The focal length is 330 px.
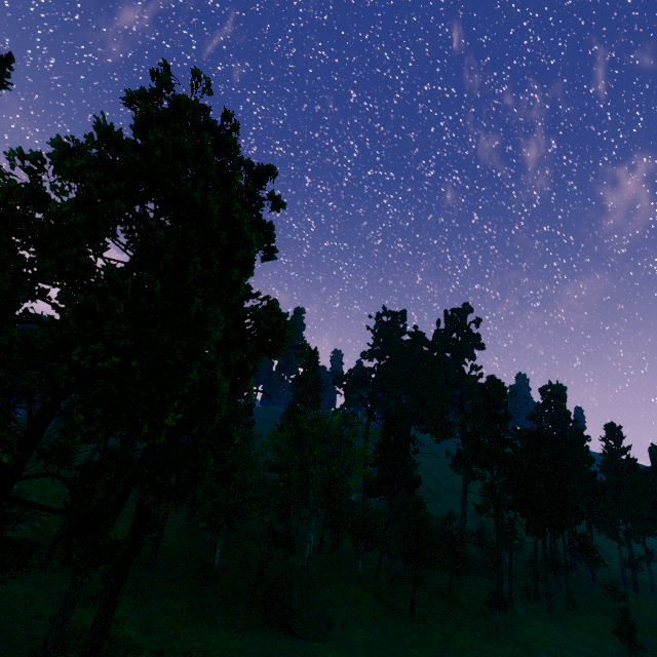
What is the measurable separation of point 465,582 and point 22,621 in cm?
6094

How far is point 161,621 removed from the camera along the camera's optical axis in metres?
31.5

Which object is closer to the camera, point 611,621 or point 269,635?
point 269,635

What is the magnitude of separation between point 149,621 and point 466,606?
4311 centimetres

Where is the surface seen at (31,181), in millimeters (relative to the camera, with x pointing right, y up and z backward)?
(-8976, 4449, -9922)

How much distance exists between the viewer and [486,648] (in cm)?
4028

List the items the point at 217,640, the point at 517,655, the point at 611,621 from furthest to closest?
1. the point at 611,621
2. the point at 517,655
3. the point at 217,640

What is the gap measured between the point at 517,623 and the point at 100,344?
220 ft

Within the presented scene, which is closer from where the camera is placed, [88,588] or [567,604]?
[88,588]

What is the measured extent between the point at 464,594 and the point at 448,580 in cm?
475

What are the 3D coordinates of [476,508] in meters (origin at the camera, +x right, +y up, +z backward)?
(23.88, -29.00, -52.88)

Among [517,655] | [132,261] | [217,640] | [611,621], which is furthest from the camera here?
[611,621]

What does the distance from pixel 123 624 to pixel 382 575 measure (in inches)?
1460

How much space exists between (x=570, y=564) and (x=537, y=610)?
85.1 ft

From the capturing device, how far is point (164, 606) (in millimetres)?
34156

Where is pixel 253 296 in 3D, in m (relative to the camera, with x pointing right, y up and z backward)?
(-5.85, 2.51, -25.48)

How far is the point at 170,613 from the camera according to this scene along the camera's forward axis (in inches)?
1310

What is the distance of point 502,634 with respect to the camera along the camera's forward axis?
43.9m

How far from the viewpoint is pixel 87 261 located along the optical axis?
10.2 meters

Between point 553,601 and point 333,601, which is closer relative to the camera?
point 333,601

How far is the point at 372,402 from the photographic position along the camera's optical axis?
76375mm

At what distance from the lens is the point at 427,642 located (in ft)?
127

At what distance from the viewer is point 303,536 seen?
6681 centimetres
